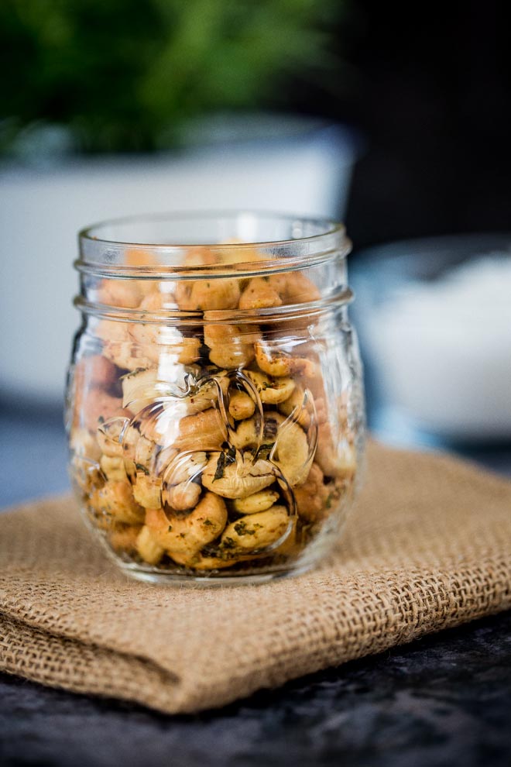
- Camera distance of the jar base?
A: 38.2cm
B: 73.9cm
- A: 38.2cm
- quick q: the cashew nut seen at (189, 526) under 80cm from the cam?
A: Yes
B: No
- A: Yes
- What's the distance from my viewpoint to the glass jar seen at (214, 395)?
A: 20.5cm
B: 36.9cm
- B: 36.9cm
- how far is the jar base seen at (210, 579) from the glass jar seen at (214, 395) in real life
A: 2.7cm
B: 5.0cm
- B: 5.0cm
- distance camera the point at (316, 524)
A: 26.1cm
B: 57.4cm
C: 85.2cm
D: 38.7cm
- D: 38.7cm
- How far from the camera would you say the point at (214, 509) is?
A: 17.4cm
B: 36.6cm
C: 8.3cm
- B: 36.6cm
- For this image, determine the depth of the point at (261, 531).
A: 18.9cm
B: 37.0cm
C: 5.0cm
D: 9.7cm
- B: 37.0cm
